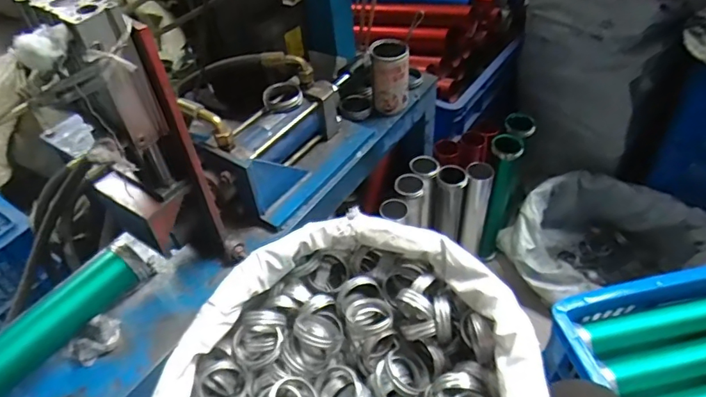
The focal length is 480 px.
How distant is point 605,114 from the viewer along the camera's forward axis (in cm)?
107.0

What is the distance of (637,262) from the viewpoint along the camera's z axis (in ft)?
3.529

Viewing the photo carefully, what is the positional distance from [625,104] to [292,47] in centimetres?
71.9

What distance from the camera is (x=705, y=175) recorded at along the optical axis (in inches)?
38.85

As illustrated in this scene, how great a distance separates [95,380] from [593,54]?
3.492 ft

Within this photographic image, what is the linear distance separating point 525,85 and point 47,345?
109.5cm

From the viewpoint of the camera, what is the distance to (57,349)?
54.3cm

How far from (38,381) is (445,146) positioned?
785 millimetres

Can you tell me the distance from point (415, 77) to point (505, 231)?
46.7 centimetres

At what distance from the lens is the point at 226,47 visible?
816 mm

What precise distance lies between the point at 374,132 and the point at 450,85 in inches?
13.66

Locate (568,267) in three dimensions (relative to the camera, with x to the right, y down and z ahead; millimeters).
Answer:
(484, 155, 1080)

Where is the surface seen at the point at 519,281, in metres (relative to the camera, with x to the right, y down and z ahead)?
(0.384, 0.191, 1.108)

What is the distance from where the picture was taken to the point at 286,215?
0.675 m

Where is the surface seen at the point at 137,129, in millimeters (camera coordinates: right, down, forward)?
(-207, -67, 460)

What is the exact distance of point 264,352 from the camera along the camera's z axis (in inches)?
23.86

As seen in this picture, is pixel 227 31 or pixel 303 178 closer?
pixel 303 178

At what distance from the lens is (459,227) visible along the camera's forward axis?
98.7 cm

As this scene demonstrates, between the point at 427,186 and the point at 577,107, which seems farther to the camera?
the point at 577,107

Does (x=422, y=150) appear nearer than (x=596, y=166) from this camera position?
Yes

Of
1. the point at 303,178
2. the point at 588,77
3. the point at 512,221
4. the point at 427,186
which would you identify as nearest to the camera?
the point at 303,178

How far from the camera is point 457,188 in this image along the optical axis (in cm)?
92.0

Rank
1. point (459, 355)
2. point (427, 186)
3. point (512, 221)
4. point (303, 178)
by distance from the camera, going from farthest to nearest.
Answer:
point (512, 221) → point (427, 186) → point (303, 178) → point (459, 355)
